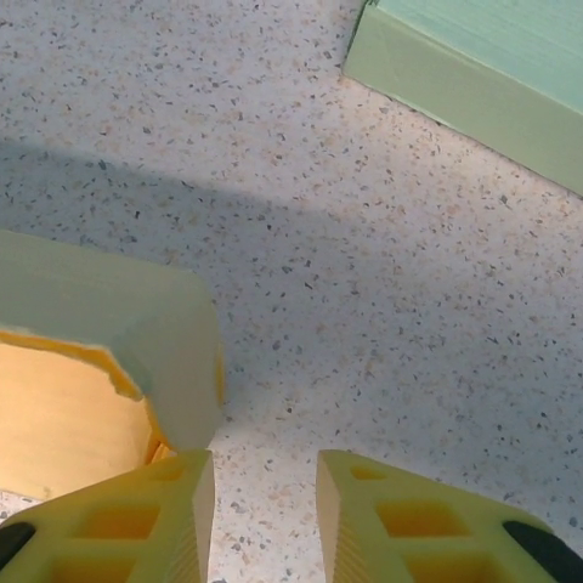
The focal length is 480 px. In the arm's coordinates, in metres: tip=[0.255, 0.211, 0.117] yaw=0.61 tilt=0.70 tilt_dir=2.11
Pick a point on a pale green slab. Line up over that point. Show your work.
Pale green slab: pixel (539, 79)
Where the gripper would land: (248, 442)
Error right in the image ≈ 0.118 m
Error up in the image ≈ 0.142 m
Image right, in the arm's axes = (cos(yaw), sin(yaw)) = (cos(0.61), sin(0.61)) = (0.820, 0.573)
Image up, in the arm's axes = (-sin(yaw), cos(yaw)) = (-0.573, 0.820)
Move = error right · image right + error up · image up = 0.118 · (0.820, 0.573) + 0.142 · (-0.573, 0.820) = (0.015, 0.184) m
New position = tip + move = (0.255, 0.211) + (0.015, 0.184) = (0.270, 0.395) m
Length of the move = √(0.015² + 0.184²) = 0.185 m
Lined up to begin with (within 0.02 m)? 0.185 ≥ 0.02, so no
